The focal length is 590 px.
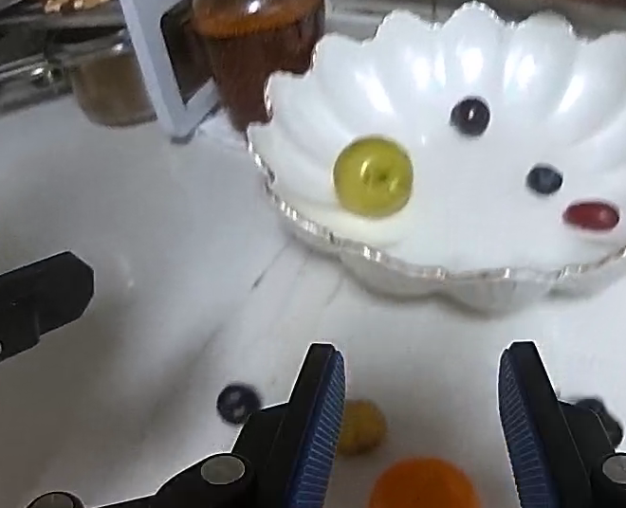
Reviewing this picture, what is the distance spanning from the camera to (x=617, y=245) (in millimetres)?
293

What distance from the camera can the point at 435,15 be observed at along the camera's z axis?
47.0 cm

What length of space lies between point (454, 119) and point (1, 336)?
349 mm

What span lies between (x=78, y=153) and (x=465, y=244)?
0.36 m

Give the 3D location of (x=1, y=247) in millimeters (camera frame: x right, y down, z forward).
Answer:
(-256, 0, 431)

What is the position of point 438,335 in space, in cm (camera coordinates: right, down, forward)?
(6.6, 4.3, 30.4)

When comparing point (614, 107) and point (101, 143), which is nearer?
point (614, 107)

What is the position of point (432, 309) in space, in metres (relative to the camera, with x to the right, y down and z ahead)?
(0.065, 0.031, 0.315)

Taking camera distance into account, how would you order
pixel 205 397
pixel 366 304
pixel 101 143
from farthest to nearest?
pixel 101 143 → pixel 366 304 → pixel 205 397

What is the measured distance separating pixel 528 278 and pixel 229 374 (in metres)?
0.17

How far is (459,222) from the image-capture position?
349 mm

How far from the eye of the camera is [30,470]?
28.6 centimetres

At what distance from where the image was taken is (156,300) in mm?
360

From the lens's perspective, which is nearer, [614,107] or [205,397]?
[205,397]

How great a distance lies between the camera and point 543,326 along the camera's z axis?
0.957ft

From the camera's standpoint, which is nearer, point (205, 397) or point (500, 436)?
point (500, 436)

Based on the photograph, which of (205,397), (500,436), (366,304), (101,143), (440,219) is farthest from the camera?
(101,143)

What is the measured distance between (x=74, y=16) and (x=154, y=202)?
165mm

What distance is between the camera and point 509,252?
0.32 m

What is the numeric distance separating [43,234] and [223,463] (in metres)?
0.40

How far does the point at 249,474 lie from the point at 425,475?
15.6 cm

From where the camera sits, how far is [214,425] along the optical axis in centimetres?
29.0

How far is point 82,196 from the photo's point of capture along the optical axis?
1.498ft
